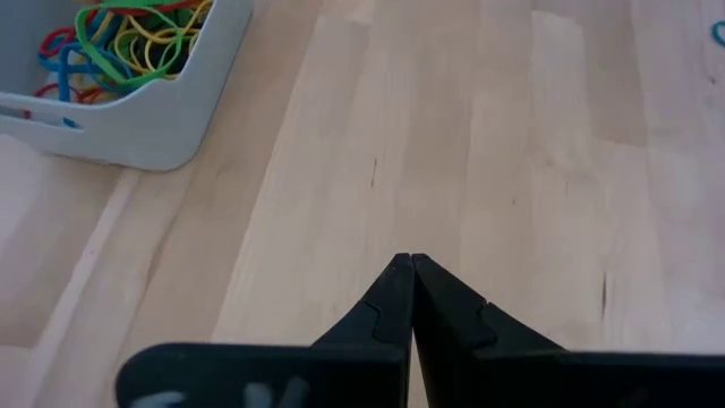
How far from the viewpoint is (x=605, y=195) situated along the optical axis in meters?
0.265

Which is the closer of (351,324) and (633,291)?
(351,324)

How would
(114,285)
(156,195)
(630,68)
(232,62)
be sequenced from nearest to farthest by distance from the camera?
(114,285) → (156,195) → (232,62) → (630,68)

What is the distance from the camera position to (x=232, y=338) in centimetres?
21.3

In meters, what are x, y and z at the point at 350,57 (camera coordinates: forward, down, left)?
(0.298, -0.123, 0.013)

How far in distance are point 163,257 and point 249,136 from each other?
3.94 inches

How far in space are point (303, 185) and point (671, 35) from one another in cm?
36.3

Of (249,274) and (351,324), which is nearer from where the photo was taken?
(351,324)

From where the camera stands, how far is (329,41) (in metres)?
0.304

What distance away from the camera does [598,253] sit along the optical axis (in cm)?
24.8

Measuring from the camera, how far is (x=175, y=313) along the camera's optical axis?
0.708 ft

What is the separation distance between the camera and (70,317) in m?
0.211

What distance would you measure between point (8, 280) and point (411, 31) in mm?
334

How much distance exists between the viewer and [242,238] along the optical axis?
0.236m

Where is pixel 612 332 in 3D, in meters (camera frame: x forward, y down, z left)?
(0.228, 0.078, -0.155)

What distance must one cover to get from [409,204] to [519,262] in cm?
8.2

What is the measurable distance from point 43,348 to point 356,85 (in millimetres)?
261

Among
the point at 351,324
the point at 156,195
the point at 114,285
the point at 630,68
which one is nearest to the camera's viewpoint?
the point at 351,324

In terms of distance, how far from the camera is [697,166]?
11.04 inches

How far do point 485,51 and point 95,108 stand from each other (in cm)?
28.2

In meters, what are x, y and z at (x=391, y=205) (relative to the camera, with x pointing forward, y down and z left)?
(0.251, -0.002, -0.017)

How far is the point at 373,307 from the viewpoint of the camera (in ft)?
0.234
